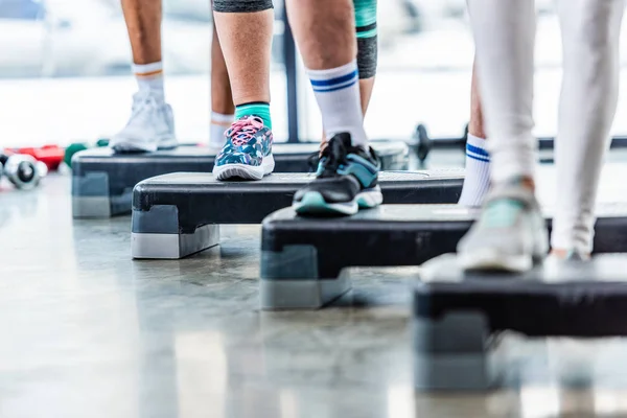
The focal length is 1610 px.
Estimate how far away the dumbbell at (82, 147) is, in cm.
718.2
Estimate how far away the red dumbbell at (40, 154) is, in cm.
773.9
